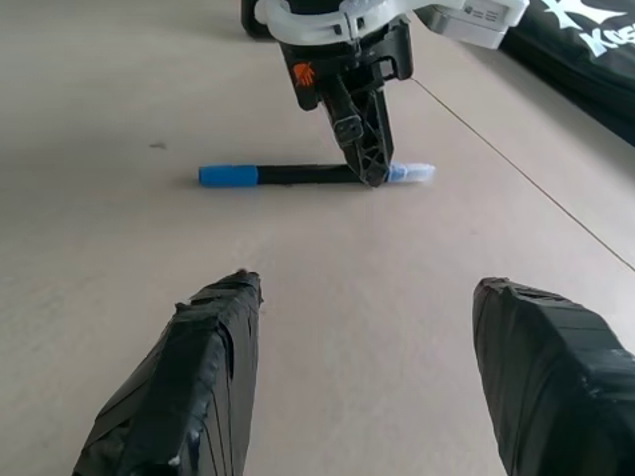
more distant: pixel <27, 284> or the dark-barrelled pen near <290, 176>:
The dark-barrelled pen near <290, 176>
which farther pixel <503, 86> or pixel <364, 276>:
Pixel <503, 86>
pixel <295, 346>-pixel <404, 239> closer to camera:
Pixel <295, 346>
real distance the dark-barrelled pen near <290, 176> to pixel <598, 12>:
0.37 meters
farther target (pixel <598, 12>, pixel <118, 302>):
Pixel <598, 12>
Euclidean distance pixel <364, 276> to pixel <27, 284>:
0.16 meters
